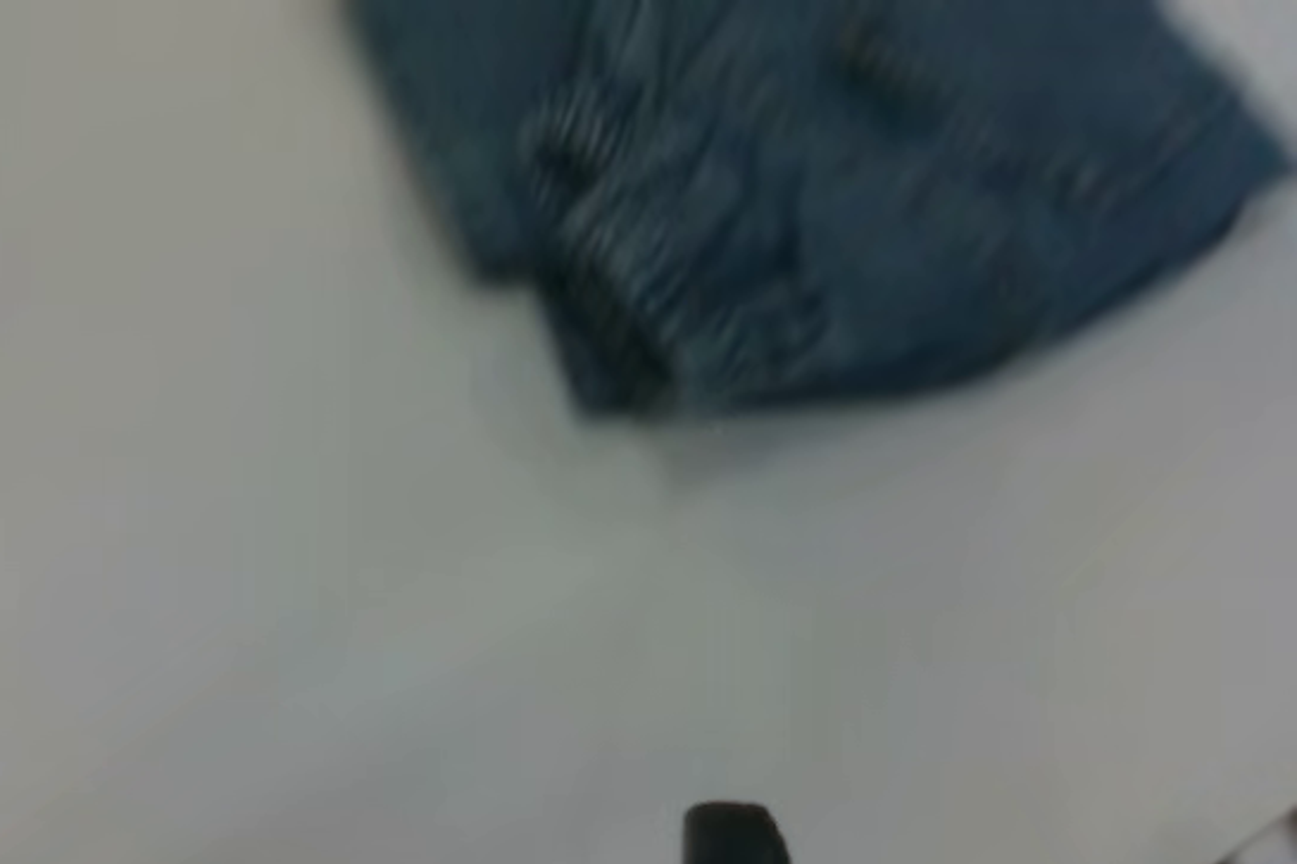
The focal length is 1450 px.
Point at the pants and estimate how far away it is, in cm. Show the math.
Position in the image: (822, 165)
Endpoints: (446, 208), (1243, 208)
Span in the image = 1243 - 446 = 797 px
Actual span: about 27.3 cm
Depth = focal length * actual span / span in the image = 1450 * 27.3 / 797 = 49.7 cm
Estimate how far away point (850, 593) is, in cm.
47.1
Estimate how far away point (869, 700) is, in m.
0.454
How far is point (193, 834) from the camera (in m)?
0.435
